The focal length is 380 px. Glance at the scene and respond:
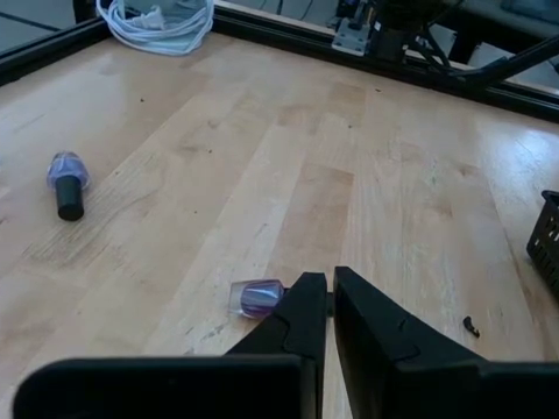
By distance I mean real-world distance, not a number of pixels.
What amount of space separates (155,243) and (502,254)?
0.272 metres

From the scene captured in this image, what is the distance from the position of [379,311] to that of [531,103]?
618mm

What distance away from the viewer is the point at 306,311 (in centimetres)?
7.5

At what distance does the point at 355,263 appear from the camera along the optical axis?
27.0 centimetres

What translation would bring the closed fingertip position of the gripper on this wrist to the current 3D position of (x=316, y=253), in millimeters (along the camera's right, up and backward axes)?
(13, -11, -163)

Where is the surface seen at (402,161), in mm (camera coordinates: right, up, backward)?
(129, 50, -390)

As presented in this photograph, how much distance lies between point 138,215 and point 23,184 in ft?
0.287

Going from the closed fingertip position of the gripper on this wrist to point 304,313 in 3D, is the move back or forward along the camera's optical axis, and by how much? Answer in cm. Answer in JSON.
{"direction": "back", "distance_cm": 3.5}

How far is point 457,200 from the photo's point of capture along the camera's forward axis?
352 millimetres

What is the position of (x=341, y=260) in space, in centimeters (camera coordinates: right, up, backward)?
(4.5, -3.7, -27.1)

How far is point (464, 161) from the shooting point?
41.3 centimetres

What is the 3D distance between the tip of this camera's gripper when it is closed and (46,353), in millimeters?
163

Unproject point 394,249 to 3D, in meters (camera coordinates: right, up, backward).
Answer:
(0.089, -0.031, -0.288)

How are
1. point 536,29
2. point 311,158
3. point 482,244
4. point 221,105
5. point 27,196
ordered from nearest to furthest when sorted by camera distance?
1. point 27,196
2. point 482,244
3. point 311,158
4. point 221,105
5. point 536,29

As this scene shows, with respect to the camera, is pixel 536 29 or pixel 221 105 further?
pixel 536 29

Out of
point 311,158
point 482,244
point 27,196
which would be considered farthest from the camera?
point 311,158

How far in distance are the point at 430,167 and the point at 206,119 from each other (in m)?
0.238

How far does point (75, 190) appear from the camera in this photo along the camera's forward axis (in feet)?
0.855

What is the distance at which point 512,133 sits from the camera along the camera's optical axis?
1.620 feet

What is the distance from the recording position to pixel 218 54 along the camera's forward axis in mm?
529

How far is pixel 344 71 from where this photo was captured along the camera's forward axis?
0.556m

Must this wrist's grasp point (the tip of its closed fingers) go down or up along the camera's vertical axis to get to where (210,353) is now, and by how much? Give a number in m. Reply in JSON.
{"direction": "down", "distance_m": 0.057}

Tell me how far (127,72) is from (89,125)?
4.80 inches

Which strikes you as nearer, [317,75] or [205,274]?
[205,274]

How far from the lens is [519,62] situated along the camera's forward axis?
1.710 feet

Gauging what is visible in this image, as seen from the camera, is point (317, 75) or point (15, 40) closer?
point (317, 75)

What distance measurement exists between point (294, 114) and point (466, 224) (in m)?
0.216
